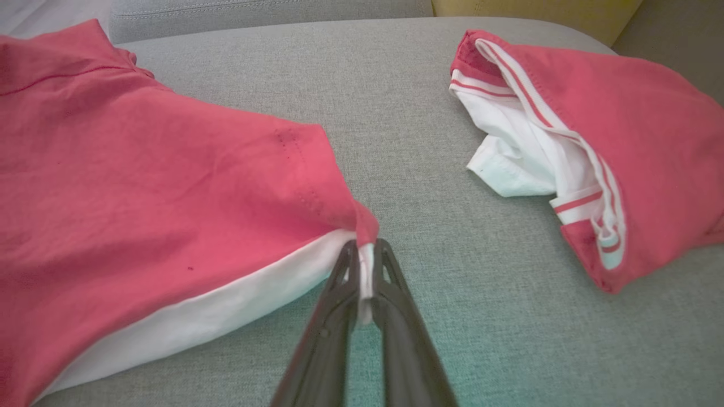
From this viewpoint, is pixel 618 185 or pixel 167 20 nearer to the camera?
pixel 618 185

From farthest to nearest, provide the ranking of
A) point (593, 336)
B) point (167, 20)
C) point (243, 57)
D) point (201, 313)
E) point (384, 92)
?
point (167, 20) → point (243, 57) → point (384, 92) → point (593, 336) → point (201, 313)

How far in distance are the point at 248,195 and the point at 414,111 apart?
0.136m

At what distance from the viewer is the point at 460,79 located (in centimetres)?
19.4

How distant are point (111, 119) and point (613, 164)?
27.3cm

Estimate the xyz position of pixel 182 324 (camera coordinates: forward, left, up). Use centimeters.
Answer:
(11.5, 7.5, -4.1)

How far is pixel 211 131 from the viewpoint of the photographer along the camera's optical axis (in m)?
0.132

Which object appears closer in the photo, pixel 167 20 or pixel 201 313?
pixel 201 313

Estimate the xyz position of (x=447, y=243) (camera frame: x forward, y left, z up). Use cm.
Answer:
(15.2, -4.6, -1.0)

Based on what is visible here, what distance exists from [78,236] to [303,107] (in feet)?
0.486

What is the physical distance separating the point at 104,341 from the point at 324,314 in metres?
0.111

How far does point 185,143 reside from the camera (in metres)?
0.136

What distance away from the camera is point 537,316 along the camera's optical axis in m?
0.137

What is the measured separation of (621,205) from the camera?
0.420ft

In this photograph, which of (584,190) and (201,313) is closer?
(201,313)

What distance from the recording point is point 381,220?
0.156 m

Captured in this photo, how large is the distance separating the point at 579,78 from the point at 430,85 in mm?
99

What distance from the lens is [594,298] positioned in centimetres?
14.1

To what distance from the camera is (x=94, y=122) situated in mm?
146

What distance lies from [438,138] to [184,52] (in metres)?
0.245

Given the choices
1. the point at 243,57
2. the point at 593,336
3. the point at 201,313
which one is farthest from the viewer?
the point at 243,57

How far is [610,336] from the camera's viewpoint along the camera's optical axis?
13.4 centimetres

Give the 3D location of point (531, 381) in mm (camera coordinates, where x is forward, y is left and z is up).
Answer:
(125, -78, -71)
